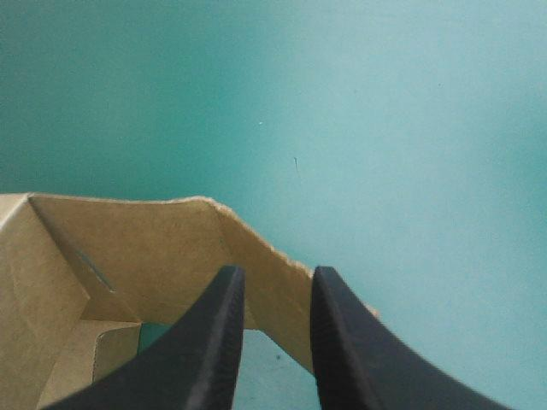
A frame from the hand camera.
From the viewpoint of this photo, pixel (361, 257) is 36.2 cm away.
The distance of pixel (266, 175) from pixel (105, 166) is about 16.2 cm.
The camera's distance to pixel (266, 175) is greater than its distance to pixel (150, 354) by 31.9 cm.
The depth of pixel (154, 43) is 45.2 cm.
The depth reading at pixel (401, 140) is 38.8 cm.
